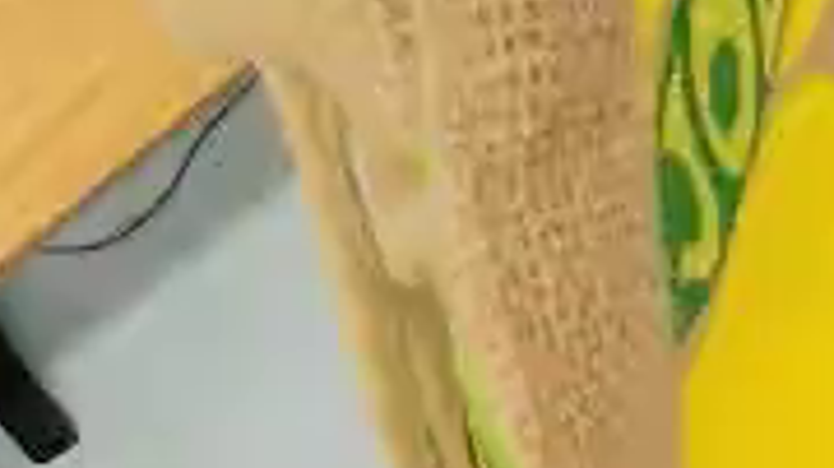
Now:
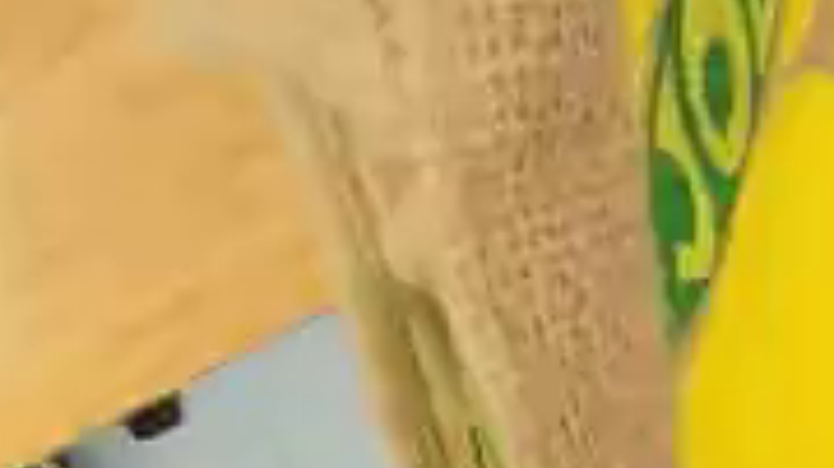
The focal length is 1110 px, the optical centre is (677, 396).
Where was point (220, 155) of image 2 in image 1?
out of view
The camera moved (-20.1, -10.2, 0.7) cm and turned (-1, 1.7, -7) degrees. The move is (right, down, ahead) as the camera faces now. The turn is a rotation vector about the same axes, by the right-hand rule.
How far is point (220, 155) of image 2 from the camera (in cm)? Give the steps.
In image 1: out of view, so can't triangulate
Estimated depth ~ 64.6 cm
